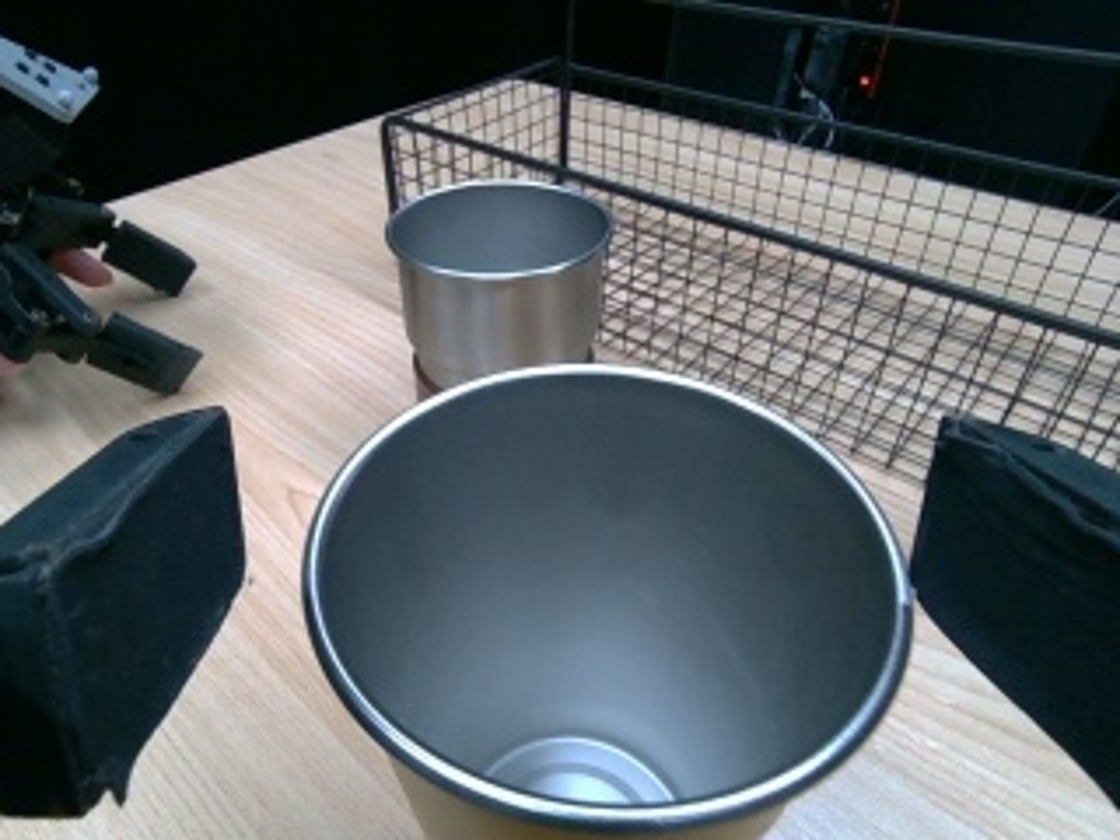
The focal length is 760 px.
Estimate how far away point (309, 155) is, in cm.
56.4
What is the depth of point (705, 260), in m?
0.416
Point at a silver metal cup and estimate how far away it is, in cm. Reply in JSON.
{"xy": [498, 243], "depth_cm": 30.2}
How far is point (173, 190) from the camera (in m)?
0.520
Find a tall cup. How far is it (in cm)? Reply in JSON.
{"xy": [610, 596], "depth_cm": 16.7}
